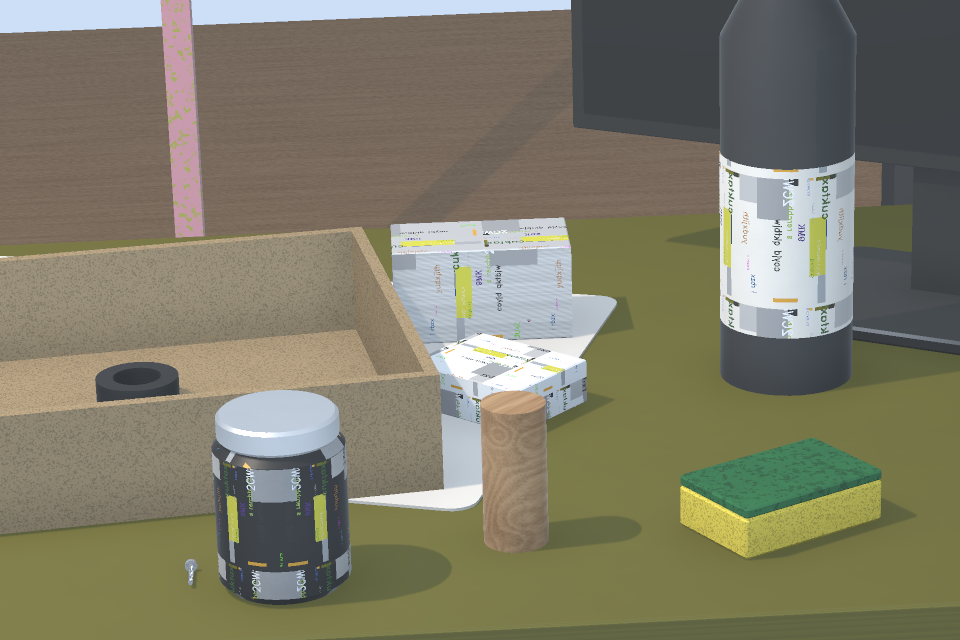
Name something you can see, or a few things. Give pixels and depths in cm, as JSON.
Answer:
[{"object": "sponge", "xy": [780, 497], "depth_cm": 180.4}]

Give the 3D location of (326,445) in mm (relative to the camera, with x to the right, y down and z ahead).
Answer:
(-86, 70, 1742)

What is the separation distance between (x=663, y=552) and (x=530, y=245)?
0.380 meters

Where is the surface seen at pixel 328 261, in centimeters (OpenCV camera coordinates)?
(-10.5, -4.0, 215.4)

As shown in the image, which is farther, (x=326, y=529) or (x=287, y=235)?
(x=287, y=235)

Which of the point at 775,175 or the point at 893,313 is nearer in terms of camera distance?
the point at 775,175

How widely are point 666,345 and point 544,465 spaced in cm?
34.7

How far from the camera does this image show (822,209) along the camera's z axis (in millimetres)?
2006

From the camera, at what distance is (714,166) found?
17.927 feet

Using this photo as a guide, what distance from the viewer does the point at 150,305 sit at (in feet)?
7.020

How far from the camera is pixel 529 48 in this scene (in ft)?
20.542

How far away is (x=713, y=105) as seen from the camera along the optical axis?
222.3 centimetres

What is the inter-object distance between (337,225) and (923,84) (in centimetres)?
311.2

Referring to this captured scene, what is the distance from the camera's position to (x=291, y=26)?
6483 millimetres

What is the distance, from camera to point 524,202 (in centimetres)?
529.8

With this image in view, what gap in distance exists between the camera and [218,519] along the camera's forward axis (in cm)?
176.0

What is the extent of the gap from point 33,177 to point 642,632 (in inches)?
153.82

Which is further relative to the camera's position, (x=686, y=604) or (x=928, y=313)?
(x=928, y=313)
